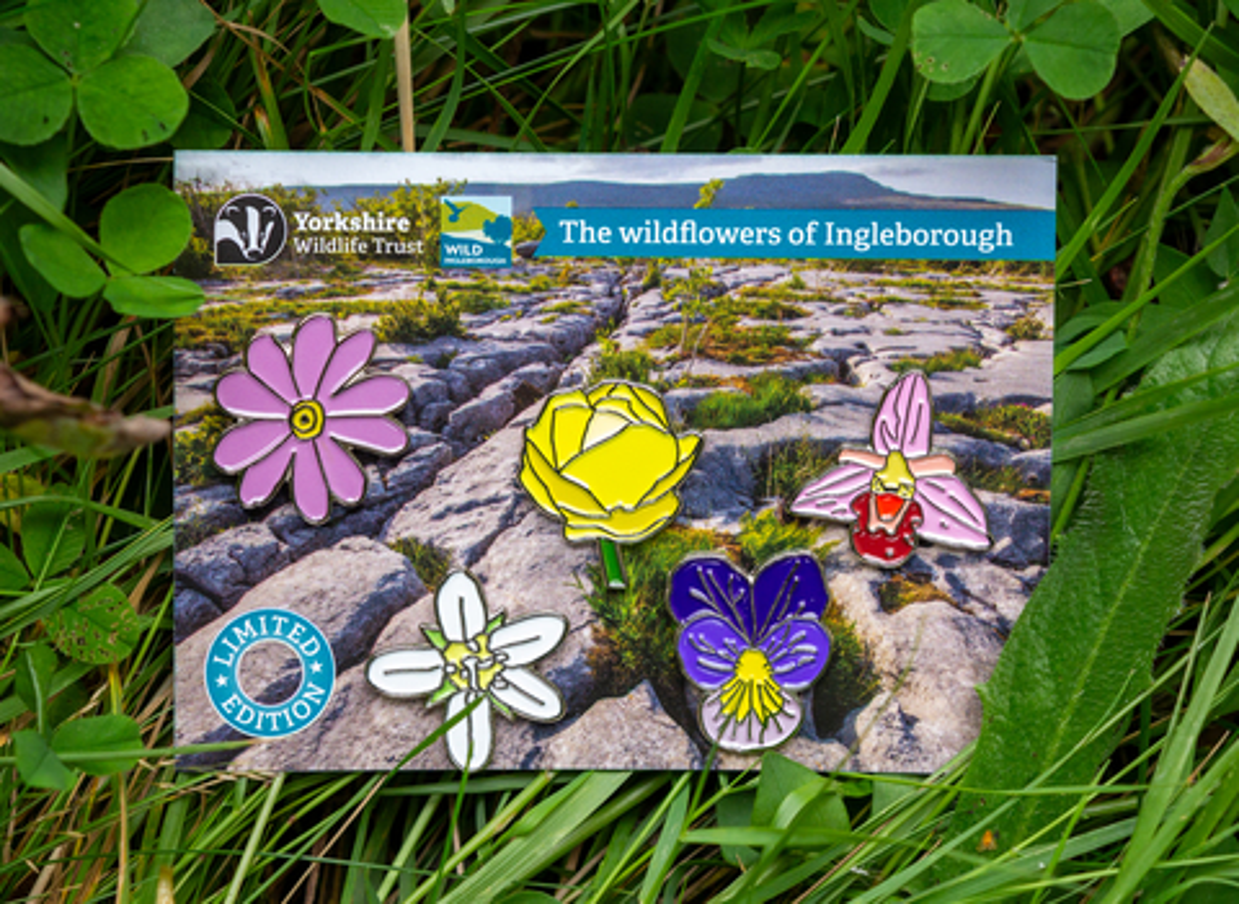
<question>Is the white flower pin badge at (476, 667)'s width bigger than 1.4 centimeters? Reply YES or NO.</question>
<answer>YES.</answer>
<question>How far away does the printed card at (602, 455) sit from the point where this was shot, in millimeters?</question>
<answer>The camera is 174 millimeters from the printed card at (602, 455).</answer>
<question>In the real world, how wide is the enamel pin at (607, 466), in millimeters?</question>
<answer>Roughly 30 millimeters.</answer>
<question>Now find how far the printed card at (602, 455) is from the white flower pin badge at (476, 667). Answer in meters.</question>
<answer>The distance is about 0.040 meters.</answer>
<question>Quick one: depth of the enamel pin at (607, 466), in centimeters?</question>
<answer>17.4 centimeters.</answer>
